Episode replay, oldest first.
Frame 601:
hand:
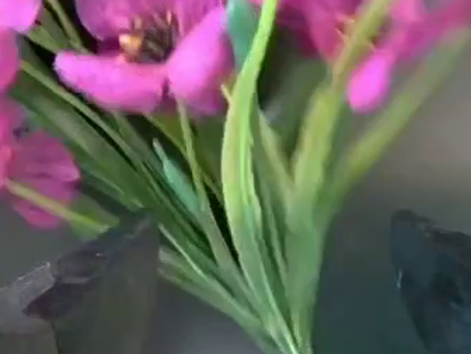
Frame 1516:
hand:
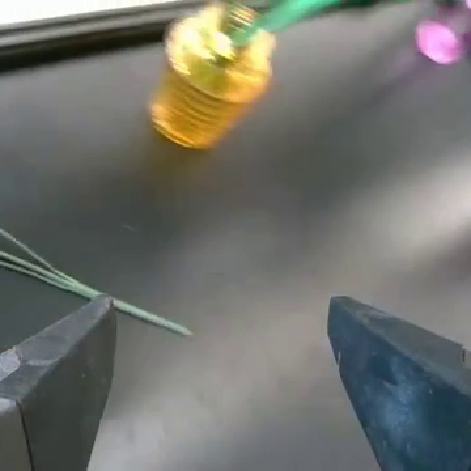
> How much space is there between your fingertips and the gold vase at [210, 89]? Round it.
22 centimetres
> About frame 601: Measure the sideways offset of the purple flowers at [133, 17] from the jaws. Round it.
left by 3 centimetres
